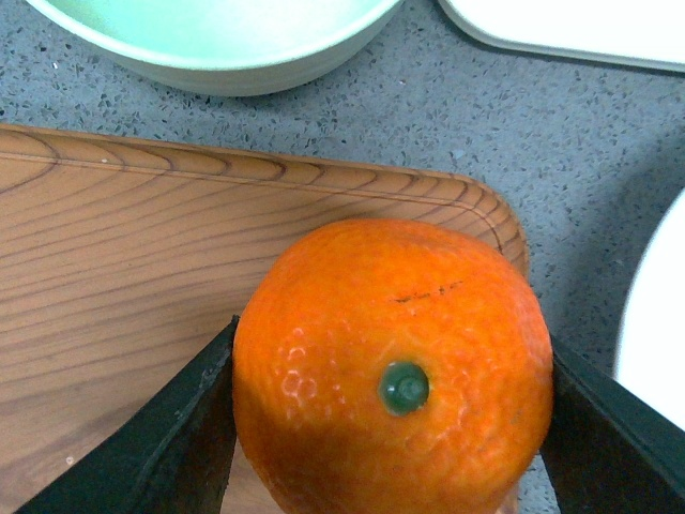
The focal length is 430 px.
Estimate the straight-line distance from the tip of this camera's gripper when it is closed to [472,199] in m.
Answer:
0.080

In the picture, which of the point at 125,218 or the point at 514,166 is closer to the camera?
the point at 125,218

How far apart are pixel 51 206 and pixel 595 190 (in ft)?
0.666

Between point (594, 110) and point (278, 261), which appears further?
point (594, 110)

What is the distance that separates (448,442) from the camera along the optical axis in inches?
2.72

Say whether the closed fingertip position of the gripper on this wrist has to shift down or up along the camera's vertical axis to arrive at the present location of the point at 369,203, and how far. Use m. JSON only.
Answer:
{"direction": "up", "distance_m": 0.040}

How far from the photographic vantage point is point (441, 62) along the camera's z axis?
6.81 inches

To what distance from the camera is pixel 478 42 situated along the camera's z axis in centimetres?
17.6

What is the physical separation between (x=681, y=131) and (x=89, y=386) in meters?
0.249

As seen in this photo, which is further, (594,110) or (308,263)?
(594,110)

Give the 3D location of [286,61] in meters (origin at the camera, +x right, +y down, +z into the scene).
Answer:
(-0.014, -0.051, 0.108)

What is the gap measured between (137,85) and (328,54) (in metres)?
0.087

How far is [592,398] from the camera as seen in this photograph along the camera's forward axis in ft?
0.251

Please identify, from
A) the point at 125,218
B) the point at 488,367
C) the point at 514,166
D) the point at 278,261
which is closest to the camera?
the point at 488,367

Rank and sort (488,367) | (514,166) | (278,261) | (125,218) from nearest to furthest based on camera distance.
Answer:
(488,367) → (278,261) → (125,218) → (514,166)

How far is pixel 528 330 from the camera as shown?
0.079 m

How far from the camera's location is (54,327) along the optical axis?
0.138m

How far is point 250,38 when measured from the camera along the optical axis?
162mm

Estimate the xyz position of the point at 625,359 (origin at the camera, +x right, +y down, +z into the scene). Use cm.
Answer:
(8.8, 3.0, 13.1)

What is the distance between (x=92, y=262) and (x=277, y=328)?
9.7 centimetres

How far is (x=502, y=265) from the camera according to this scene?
86 mm

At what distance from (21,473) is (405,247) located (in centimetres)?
14.0

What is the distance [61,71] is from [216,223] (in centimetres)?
8.7

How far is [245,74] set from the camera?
4.37 inches

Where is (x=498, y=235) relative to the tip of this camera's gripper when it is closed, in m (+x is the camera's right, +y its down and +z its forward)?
(0.047, -0.029, 0.054)

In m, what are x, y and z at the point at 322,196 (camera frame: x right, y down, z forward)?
(-0.007, -0.024, 0.152)

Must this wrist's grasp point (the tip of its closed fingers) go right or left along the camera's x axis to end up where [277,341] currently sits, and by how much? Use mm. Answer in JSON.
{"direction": "left", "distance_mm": 22}
